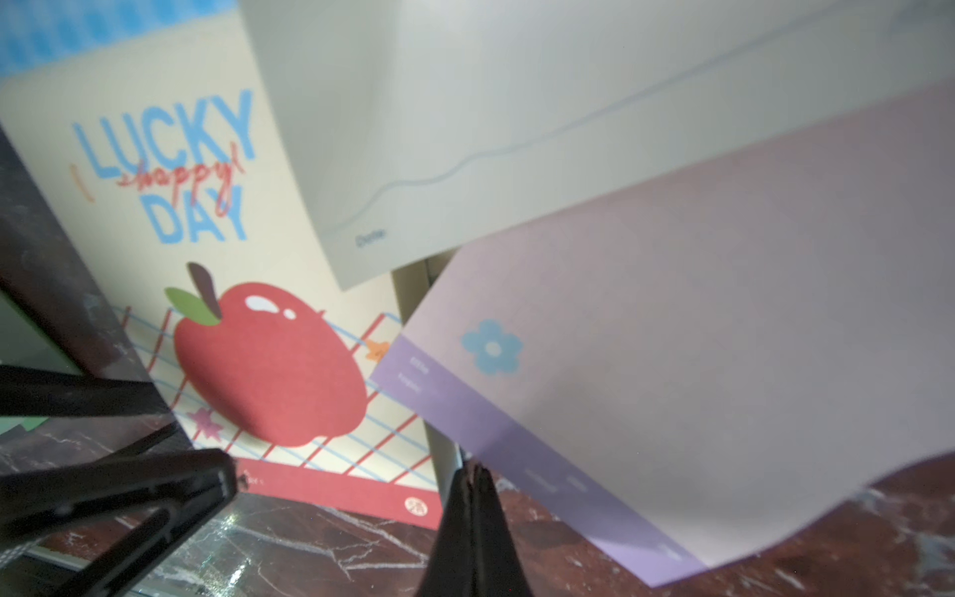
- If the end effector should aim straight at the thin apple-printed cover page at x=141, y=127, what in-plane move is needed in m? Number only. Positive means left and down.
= (0.070, -0.085)
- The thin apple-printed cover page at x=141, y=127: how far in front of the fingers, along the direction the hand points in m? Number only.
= 0.014
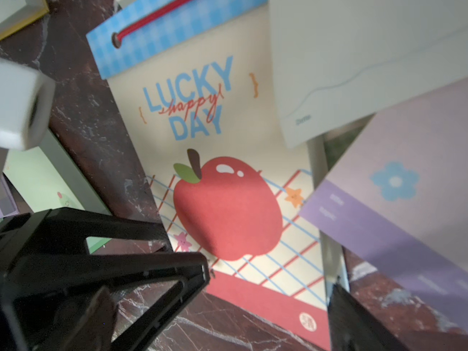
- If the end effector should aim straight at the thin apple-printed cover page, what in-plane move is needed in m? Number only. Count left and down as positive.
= (-0.005, -0.030)
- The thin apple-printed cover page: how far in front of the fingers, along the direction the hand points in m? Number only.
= 0.031
